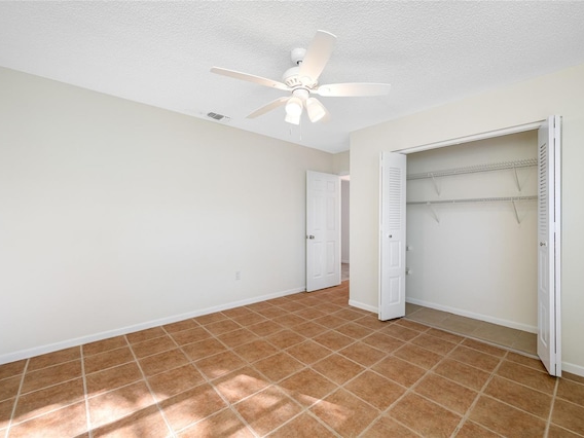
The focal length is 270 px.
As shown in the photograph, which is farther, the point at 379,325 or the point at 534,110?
the point at 379,325

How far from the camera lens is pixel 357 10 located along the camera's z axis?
179cm

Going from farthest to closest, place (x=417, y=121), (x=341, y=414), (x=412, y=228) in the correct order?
(x=412, y=228) > (x=417, y=121) > (x=341, y=414)

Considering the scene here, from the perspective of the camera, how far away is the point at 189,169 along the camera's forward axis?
3709mm

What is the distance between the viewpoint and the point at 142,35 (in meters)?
2.09

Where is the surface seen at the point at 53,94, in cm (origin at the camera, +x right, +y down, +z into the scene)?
(-237, -125, 281)

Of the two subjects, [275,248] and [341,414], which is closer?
[341,414]

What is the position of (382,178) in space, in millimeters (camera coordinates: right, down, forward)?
(1182, -526, 3515)

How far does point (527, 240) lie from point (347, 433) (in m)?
3.02

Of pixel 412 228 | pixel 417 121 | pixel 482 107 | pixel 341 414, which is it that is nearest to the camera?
pixel 341 414

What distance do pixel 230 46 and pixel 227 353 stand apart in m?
2.78

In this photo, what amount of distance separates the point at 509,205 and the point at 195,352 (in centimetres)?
399

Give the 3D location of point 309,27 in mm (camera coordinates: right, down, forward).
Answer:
(131, -1356, 1937)

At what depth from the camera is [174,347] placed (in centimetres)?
292

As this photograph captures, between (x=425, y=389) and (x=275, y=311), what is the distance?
2257mm

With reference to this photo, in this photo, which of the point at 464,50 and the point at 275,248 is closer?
the point at 464,50

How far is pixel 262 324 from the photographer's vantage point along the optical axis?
350 cm

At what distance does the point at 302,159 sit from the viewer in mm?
5023

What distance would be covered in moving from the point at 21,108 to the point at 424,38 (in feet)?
11.8

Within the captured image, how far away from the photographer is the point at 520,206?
3210 mm

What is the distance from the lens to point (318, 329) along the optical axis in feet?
10.9

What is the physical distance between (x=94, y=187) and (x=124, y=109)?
963 mm

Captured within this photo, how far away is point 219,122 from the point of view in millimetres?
3940
